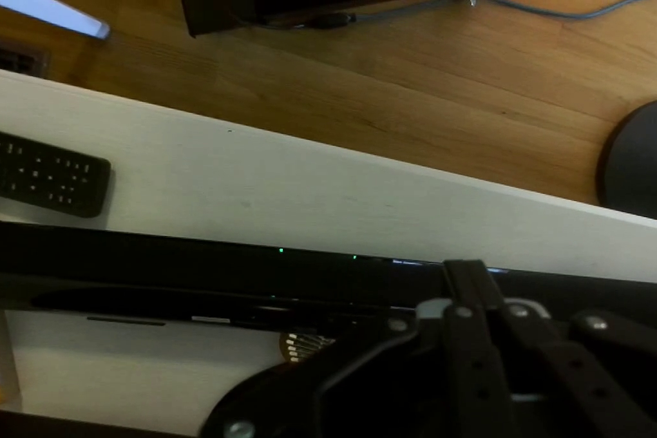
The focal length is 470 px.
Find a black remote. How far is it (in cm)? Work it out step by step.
Position in the image: (36, 171)
Edge pixels: (25, 202), (41, 142)
Size in pixels = √((41 - 25)² + (202 - 142)²) = 62 px
Actual size ≈ 5.5 cm
Depth = focal length · actual size / size in pixels = 470 · 5.5 / 62 = 41.7 cm
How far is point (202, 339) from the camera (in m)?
0.460
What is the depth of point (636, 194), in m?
1.050
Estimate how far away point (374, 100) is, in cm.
104.5
